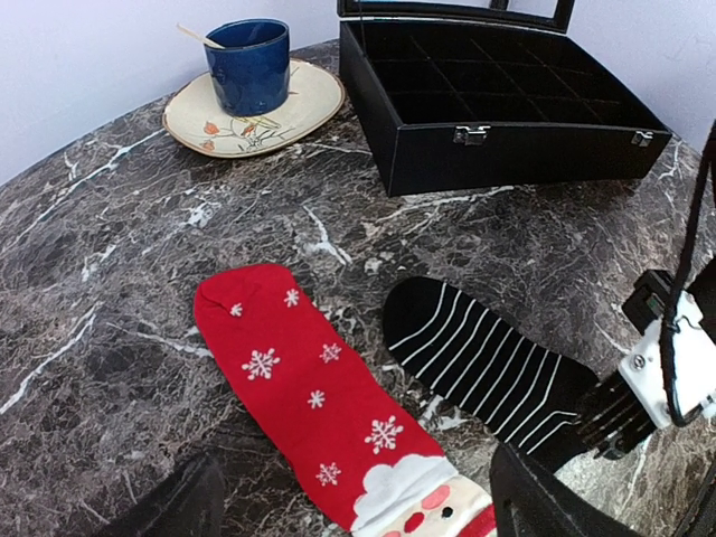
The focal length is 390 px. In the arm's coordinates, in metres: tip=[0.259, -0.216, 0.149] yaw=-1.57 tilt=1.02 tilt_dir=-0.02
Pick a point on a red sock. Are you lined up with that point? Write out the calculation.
Red sock: at (361, 458)
Spot straight below the gripper: (347, 489)
Error right in the image ~ 0.009 m
Error up in the image ~ 0.019 m
Image right, in the arm's axes = (cos(yaw), sin(yaw)) = (cos(-1.57), sin(-1.57)) = (0.001, -1.000)
Image up, in the arm's axes = (-sin(yaw), cos(yaw)) = (1.000, 0.001)
Move = error right * image right + error up * image up = 0.009 * (0.001, -1.000) + 0.019 * (1.000, 0.001) = (0.019, -0.009) m
Target = tip + move = (0.259, -0.216) + (0.019, -0.009) = (0.278, -0.225) m
Distance to move = sqrt(0.019**2 + (-0.009)**2) = 0.021 m
Lined up (within 0.02 m)? 0.021 >= 0.02, so no
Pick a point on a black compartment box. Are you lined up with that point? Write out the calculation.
Black compartment box: at (473, 97)
Spot straight below the gripper: (347, 489)
Error right in the image ~ 0.129 m
Error up in the image ~ 0.330 m
Image right, in the arm's axes = (cos(yaw), sin(yaw)) = (cos(-1.57), sin(-1.57)) = (0.001, -1.000)
Image up, in the arm's axes = (-sin(yaw), cos(yaw)) = (1.000, 0.001)
Move = error right * image right + error up * image up = 0.129 * (0.001, -1.000) + 0.330 * (1.000, 0.001) = (0.330, -0.129) m
Target = tip + move = (0.259, -0.216) + (0.330, -0.129) = (0.589, -0.345) m
Distance to move = sqrt(0.330**2 + (-0.129)**2) = 0.354 m
Lined up (within 0.02 m)? 0.354 >= 0.02, so no
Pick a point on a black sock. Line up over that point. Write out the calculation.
Black sock: at (523, 388)
Spot straight below the gripper: (347, 489)
Error right in the image ~ 0.122 m
Error up in the image ~ 0.059 m
Image right, in the arm's axes = (cos(yaw), sin(yaw)) = (cos(-1.57), sin(-1.57)) = (0.001, -1.000)
Image up, in the arm's axes = (-sin(yaw), cos(yaw)) = (1.000, 0.001)
Move = error right * image right + error up * image up = 0.122 * (0.001, -1.000) + 0.059 * (1.000, 0.001) = (0.059, -0.122) m
Target = tip + move = (0.259, -0.216) + (0.059, -0.122) = (0.318, -0.338) m
Distance to move = sqrt(0.059**2 + (-0.122)**2) = 0.136 m
Lined up to begin with (within 0.02 m)? 0.136 >= 0.02, so no
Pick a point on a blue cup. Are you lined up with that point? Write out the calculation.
Blue cup: at (250, 72)
Spot straight below the gripper: (347, 489)
Error right in the image ~ -0.095 m
Error up in the image ~ 0.344 m
Image right, in the arm's axes = (cos(yaw), sin(yaw)) = (cos(-1.57), sin(-1.57)) = (0.001, -1.000)
Image up, in the arm's axes = (-sin(yaw), cos(yaw)) = (1.000, 0.001)
Move = error right * image right + error up * image up = -0.095 * (0.001, -1.000) + 0.344 * (1.000, 0.001) = (0.344, 0.095) m
Target = tip + move = (0.259, -0.216) + (0.344, 0.095) = (0.603, -0.121) m
Distance to move = sqrt(0.344**2 + 0.095**2) = 0.357 m
Lined up (within 0.02 m)? 0.357 >= 0.02, so no
